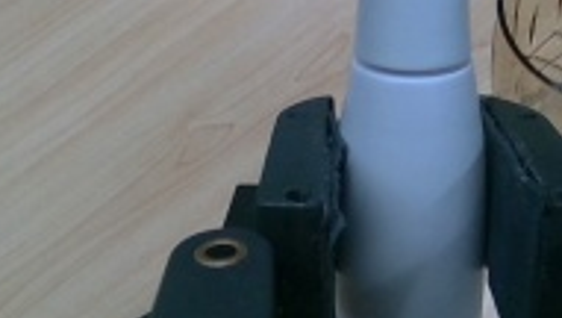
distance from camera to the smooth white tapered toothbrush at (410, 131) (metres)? 0.087
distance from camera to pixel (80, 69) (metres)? 0.347
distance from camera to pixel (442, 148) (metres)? 0.088
